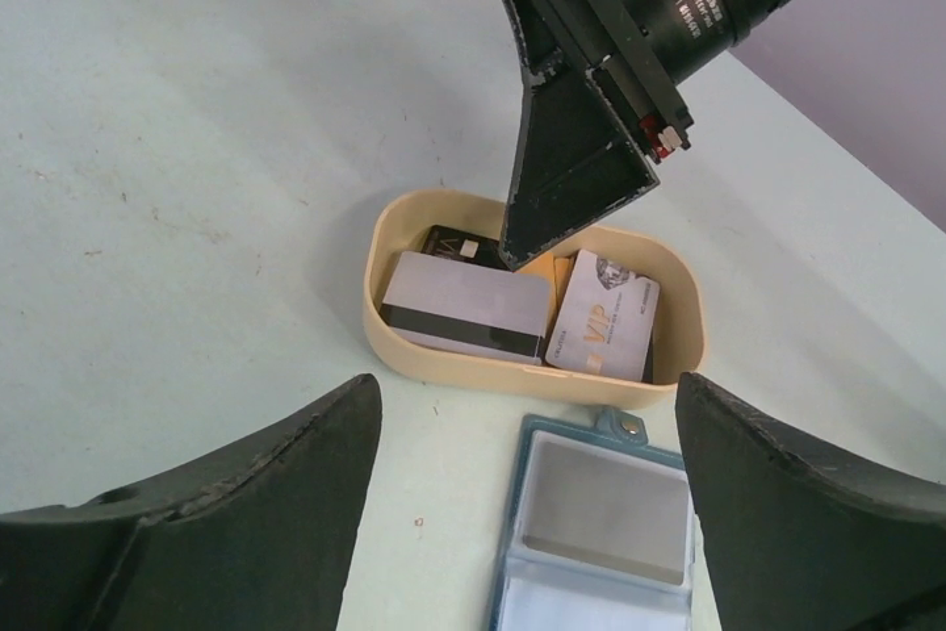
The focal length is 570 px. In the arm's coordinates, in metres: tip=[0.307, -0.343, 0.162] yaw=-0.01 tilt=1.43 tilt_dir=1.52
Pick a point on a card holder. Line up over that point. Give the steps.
Card holder: at (594, 561)
Where the gripper would land: (437, 509)
Error right in the picture ≈ 0.078 m
Error up in the picture ≈ -0.022 m
Picture right, in the arm's axes = (cos(yaw), sin(yaw)) = (cos(-0.01), sin(-0.01)) = (1.000, -0.010)
Picture up, in the arm's axes = (-sin(yaw), cos(yaw)) = (0.010, 1.000)
Move = error right × picture right + error up × picture up = 0.078 × (1.000, -0.010) + (-0.022) × (0.010, 1.000) = (0.078, -0.023) m
Target = tip + move = (0.307, -0.343) + (0.078, -0.023) = (0.385, -0.366) m
Length of the move = √(0.078² + (-0.023)²) = 0.081 m
Lined up before the move (within 0.02 m)? 0.081 ≥ 0.02, so no
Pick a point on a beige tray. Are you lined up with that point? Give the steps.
Beige tray: at (443, 207)
Where the gripper would land: (437, 509)
Error right in the picture ≈ -0.016 m
Error up in the picture ≈ 0.157 m
Picture right, in the arm's axes = (cos(yaw), sin(yaw)) = (cos(-0.01), sin(-0.01)) = (1.000, -0.010)
Picture up, in the arm's axes = (-sin(yaw), cos(yaw)) = (0.010, 1.000)
Move = error right × picture right + error up × picture up = -0.016 × (1.000, -0.010) + 0.157 × (0.010, 1.000) = (-0.014, 0.157) m
Target = tip + move = (0.307, -0.343) + (-0.014, 0.157) = (0.293, -0.186) m
Length of the move = √((-0.014)² + 0.157²) = 0.158 m
Lined up (within 0.02 m)? 0.158 ≥ 0.02, so no
